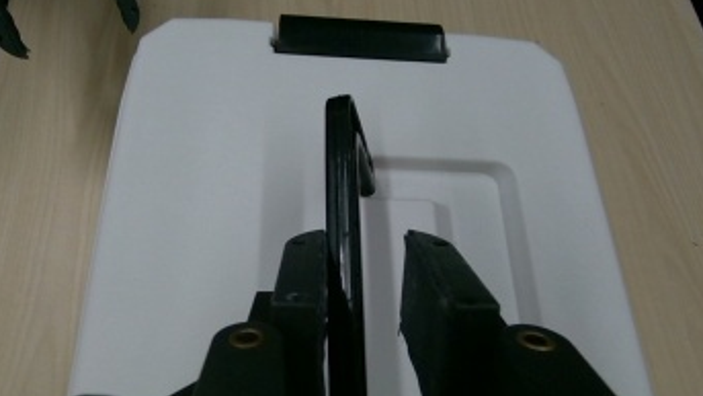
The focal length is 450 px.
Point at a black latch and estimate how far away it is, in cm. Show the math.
Position in the image: (359, 37)
Edge pixels: (278, 33), (445, 44)
Apparent span = √((445 - 278)² + (44 - 33)²) = 167 px
Physical span ≈ 7.0 cm
Distance from the camera = focal length · physical span / apparent span = 450 · 7.0 / 167 = 18.9 cm
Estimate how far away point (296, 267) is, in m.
0.086
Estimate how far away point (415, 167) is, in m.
0.171
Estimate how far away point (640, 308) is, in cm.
31.1
